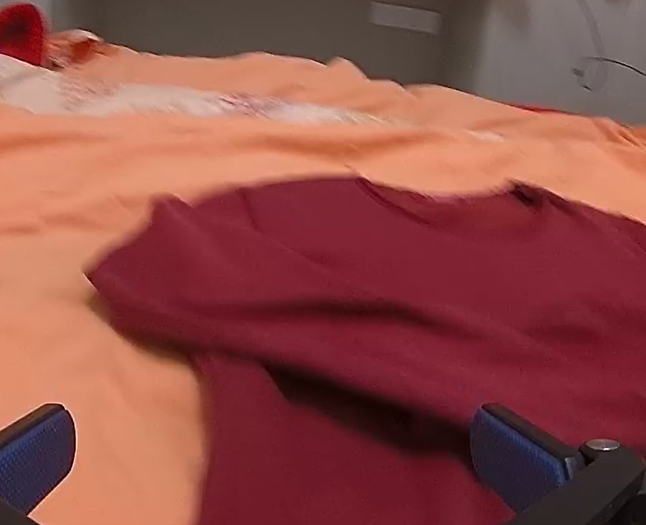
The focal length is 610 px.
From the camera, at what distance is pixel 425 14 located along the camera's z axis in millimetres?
2206

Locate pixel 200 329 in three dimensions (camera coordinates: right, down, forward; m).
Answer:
(-0.063, 0.035, 0.311)

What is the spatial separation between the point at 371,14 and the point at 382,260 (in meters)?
2.022

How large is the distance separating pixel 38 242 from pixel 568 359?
36.9 centimetres

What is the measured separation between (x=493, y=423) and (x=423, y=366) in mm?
194

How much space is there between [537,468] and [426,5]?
7.699 feet

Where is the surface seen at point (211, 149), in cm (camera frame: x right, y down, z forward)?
(-10.5, -10.7, 57.2)

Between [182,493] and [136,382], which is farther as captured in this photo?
[136,382]

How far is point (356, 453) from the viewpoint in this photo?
269 mm

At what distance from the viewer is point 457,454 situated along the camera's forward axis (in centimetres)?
27.6

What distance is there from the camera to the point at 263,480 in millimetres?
233

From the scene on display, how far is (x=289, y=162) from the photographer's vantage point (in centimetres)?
58.7

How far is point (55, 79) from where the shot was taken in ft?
2.962

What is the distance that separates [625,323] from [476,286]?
11.4 cm

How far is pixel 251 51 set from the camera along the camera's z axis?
227.3cm

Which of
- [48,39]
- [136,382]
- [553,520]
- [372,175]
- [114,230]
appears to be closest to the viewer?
[553,520]

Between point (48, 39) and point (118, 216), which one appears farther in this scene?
point (48, 39)

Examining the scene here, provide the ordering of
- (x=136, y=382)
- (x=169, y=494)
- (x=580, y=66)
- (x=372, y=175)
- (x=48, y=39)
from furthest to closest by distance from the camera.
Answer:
(x=580, y=66), (x=48, y=39), (x=372, y=175), (x=136, y=382), (x=169, y=494)

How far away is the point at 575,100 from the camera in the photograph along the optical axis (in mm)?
1815

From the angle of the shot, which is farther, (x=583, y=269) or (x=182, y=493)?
(x=583, y=269)

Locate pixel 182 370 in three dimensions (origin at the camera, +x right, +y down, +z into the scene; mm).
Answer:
(-72, 56, 308)

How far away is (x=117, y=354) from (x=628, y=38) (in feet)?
6.358

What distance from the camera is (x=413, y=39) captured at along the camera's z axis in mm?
2250
